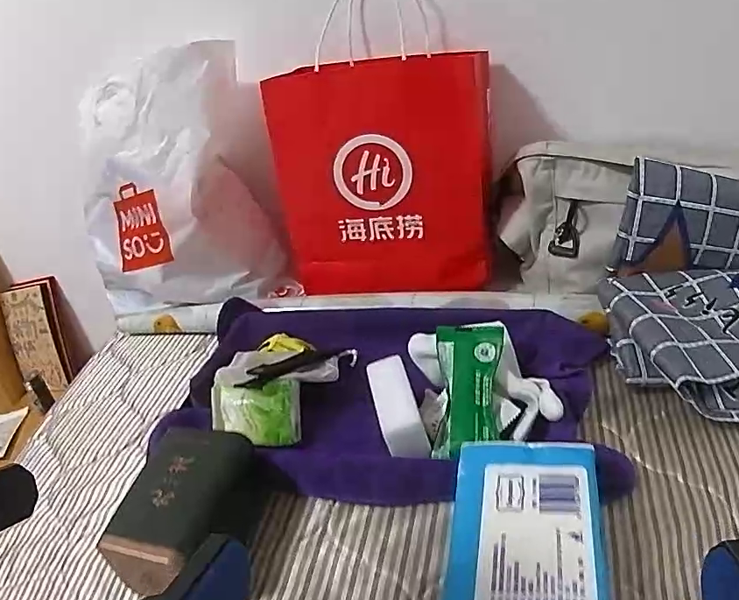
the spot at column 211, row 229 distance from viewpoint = 60.2 centimetres
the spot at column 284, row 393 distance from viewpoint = 43.7 centimetres
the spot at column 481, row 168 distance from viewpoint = 54.6 centimetres
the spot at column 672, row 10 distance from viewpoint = 50.2 centimetres
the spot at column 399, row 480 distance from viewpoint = 36.9 centimetres
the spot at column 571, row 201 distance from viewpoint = 53.9 centimetres
